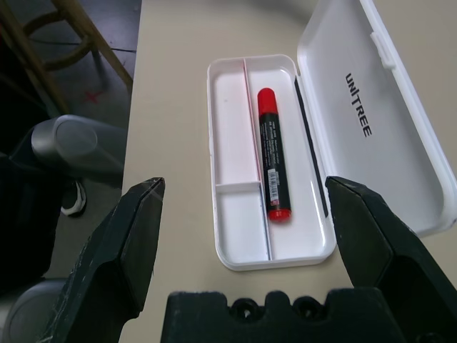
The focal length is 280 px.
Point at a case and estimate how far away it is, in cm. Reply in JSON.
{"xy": [354, 121], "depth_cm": 19.7}
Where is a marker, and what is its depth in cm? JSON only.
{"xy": [275, 175], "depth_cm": 21.9}
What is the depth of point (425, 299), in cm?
6.9
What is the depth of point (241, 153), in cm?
24.5
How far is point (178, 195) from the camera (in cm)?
23.3
